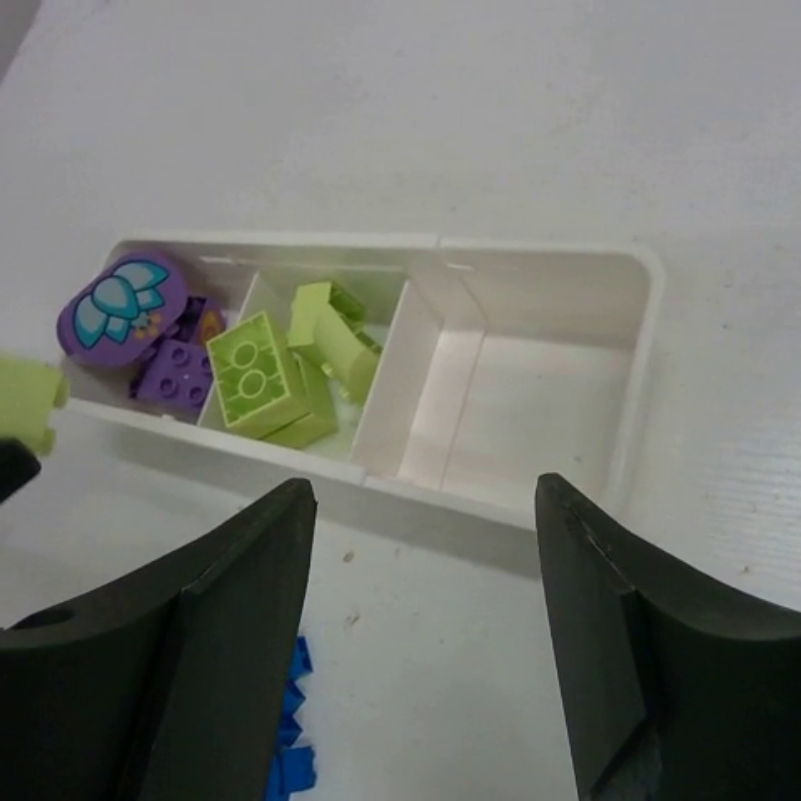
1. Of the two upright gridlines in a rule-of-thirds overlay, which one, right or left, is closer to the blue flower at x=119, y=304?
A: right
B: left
B: left
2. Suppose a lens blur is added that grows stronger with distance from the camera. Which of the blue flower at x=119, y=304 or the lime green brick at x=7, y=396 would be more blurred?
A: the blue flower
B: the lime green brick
A: the blue flower
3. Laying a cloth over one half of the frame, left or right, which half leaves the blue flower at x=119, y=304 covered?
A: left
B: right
A: left
